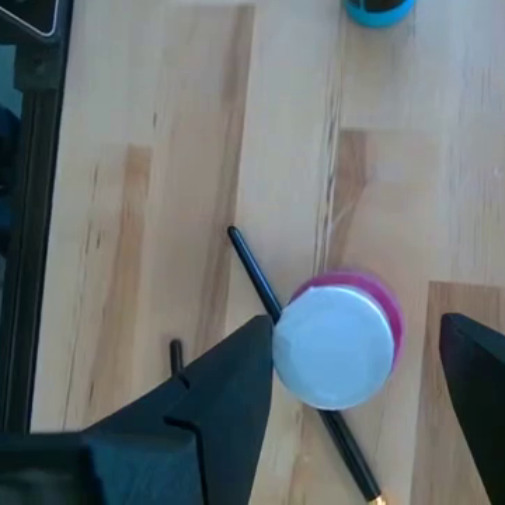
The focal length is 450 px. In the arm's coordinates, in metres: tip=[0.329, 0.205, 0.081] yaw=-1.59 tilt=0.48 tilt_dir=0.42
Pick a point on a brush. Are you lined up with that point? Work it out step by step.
Brush: at (345, 446)
Where the gripper would land: (364, 328)
Gap right in the picture ≈ -0.018 m
Gap up in the picture ≈ -0.058 m
Picture right, in the arm's axes = (cos(yaw), sin(yaw)) = (cos(-1.59), sin(-1.59)) = (-0.019, -1.000)
Picture up, in the arm's axes = (-sin(yaw), cos(yaw)) = (1.000, -0.019)
Move = gap right × picture right + gap up × picture up = -0.018 × (-0.019, -1.000) + (-0.058) × (1.000, -0.019) = (-0.058, 0.019) m
Target = tip + move = (0.329, 0.205) + (-0.058, 0.019) = (0.271, 0.224) m
Length of the move = √((-0.058)² + 0.019²) = 0.061 m
Lined up (within 0.02 m)? 0.061 ≥ 0.02, so no
